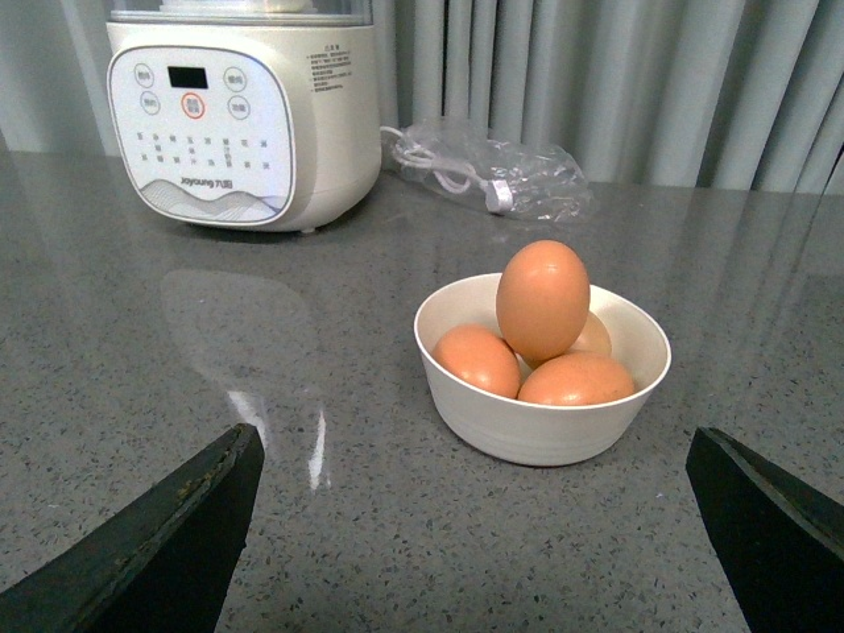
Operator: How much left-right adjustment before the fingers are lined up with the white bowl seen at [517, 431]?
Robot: Right: 3.1 centimeters
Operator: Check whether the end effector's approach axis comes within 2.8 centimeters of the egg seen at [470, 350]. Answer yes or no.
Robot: No
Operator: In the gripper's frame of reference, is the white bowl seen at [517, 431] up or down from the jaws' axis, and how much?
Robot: Down: 7.7 centimeters
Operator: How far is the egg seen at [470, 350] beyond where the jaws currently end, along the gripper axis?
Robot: About 13.1 centimeters
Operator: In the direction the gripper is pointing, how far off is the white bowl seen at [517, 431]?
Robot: About 9.0 centimeters
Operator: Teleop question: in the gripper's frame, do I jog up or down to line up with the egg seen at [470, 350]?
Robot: Down
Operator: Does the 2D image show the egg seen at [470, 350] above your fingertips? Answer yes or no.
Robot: Yes
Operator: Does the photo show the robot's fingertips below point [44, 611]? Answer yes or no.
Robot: No
